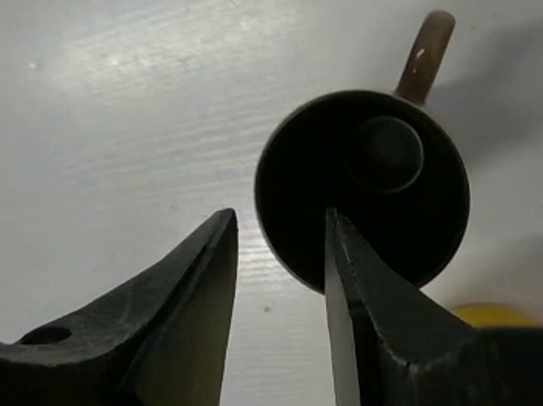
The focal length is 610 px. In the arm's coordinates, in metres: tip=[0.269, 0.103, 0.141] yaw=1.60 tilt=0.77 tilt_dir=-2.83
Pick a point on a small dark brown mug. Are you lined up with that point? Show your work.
Small dark brown mug: pixel (365, 154)
Spot straight below the gripper: (364, 155)
Error right in the image ≈ 0.001 m
Error up in the image ≈ 0.001 m
Image right, in the arm's axes = (cos(yaw), sin(yaw)) = (cos(1.60), sin(1.60)) = (-0.029, 1.000)
Image up, in the arm's axes = (-sin(yaw), cos(yaw)) = (-1.000, -0.029)
Move = error right × image right + error up × image up = 0.001 × (-0.029, 1.000) + 0.001 × (-1.000, -0.029) = (-0.001, 0.001) m
Target = tip + move = (0.269, 0.103) + (-0.001, 0.001) = (0.268, 0.104) m
Distance to move = √((-0.001)² + 0.001²) = 0.001 m
Lined up (within 0.02 m)? 0.001 < 0.02, so yes
